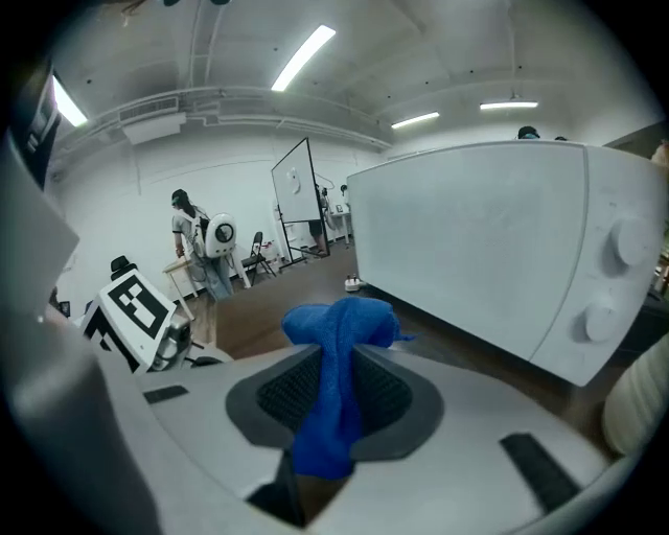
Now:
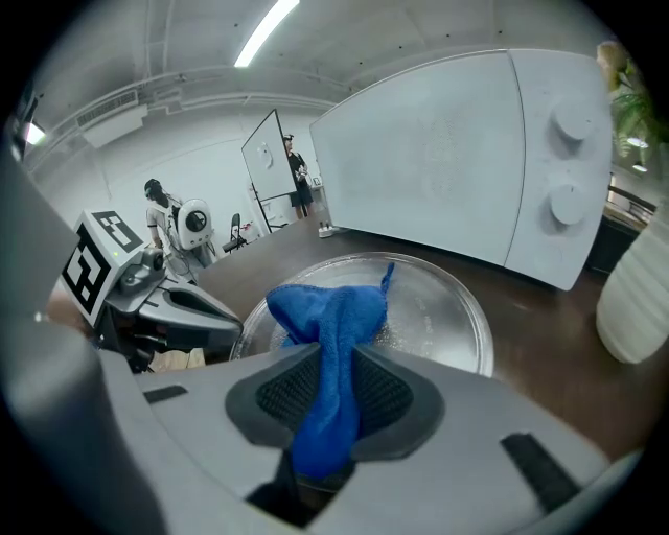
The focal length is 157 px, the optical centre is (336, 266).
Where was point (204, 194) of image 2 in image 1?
[231, 208]
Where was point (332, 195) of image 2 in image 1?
[363, 251]
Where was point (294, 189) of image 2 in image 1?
[317, 218]
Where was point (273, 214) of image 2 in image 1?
[294, 236]
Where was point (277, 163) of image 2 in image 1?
[304, 190]
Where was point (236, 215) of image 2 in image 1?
[259, 233]
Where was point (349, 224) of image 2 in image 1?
[378, 284]
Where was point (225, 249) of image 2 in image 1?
[244, 264]
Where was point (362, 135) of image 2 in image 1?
[405, 203]
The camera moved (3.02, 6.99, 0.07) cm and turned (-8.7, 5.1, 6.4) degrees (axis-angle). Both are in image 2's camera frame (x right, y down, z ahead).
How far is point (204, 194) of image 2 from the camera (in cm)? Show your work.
In image 1: (231, 208)
Lens distortion: too large to triangulate
Estimated depth ≈ 207.2 cm
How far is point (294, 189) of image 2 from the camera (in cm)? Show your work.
In image 1: (317, 218)
Lens distortion: small
With the camera's turn undone = (317, 218) rotated by (8.7, -5.1, -6.4) degrees = (294, 193)
Disparity in y = 193 - 189 = 4 px, too small to triangulate
Estimated depth ≈ 154.8 cm
